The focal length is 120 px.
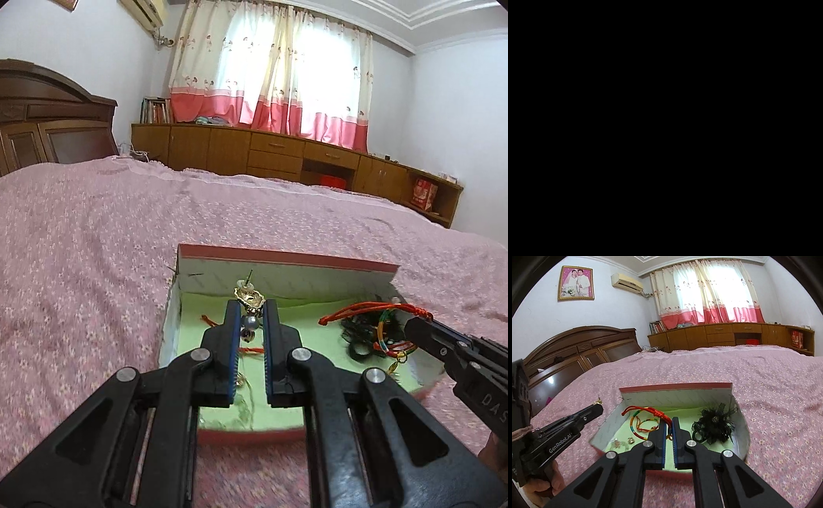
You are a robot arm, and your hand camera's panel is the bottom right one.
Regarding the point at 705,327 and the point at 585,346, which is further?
the point at 705,327

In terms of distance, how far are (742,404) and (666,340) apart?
2.160 meters

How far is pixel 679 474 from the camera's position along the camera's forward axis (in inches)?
4.86

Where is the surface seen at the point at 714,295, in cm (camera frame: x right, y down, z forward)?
(90.7, -185.1, 163.5)

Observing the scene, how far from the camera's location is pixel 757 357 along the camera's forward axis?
1.430ft

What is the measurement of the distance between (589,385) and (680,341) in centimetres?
187.3

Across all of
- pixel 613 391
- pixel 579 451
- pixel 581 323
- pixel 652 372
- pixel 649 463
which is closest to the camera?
pixel 649 463

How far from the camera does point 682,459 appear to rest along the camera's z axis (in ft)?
0.223

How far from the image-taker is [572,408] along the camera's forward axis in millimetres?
407

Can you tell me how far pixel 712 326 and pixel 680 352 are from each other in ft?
3.688

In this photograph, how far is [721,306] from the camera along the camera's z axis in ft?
5.604

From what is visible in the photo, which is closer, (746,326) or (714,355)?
(714,355)

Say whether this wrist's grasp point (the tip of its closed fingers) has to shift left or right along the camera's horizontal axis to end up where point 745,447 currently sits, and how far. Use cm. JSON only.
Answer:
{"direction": "right", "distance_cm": 10.7}

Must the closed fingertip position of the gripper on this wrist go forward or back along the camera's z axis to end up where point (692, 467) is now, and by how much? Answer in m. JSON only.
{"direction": "back", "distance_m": 0.063}

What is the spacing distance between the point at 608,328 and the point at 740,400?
1579mm

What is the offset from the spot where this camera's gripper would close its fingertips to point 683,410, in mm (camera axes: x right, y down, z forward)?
(33, 8, 136)

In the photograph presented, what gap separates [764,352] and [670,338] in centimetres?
181.0

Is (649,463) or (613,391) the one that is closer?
(649,463)

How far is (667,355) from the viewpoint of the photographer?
1.211 m

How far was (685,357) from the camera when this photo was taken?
2.852ft

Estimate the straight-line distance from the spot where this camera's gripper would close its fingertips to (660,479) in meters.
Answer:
0.107

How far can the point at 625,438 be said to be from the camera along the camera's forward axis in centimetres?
24.7

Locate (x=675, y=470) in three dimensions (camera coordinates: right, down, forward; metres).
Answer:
(0.009, 0.098, 0.122)

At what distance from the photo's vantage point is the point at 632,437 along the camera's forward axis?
0.807ft

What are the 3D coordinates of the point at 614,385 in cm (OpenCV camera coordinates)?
(-27.3, -2.5, 56.4)

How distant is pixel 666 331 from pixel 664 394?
214.9 centimetres

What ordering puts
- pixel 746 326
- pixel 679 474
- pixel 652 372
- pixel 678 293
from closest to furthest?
1. pixel 679 474
2. pixel 652 372
3. pixel 746 326
4. pixel 678 293
